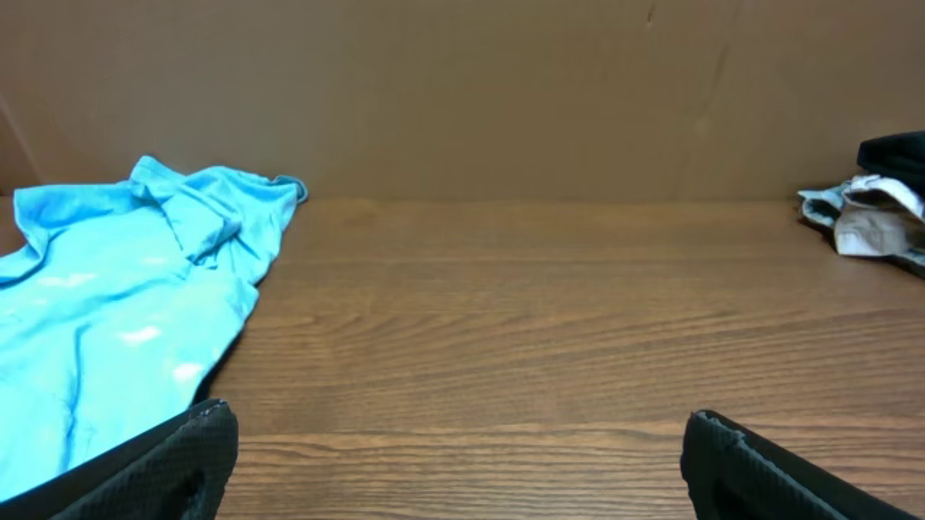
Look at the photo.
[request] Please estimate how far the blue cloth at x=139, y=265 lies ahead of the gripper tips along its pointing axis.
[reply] ~10.8 inches
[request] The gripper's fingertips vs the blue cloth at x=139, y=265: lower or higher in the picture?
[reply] lower
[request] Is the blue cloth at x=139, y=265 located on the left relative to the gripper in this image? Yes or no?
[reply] yes
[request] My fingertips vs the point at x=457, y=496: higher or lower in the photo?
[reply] higher
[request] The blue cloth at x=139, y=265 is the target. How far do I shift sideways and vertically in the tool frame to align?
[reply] 10.6 inches to the left, then 4.0 inches down
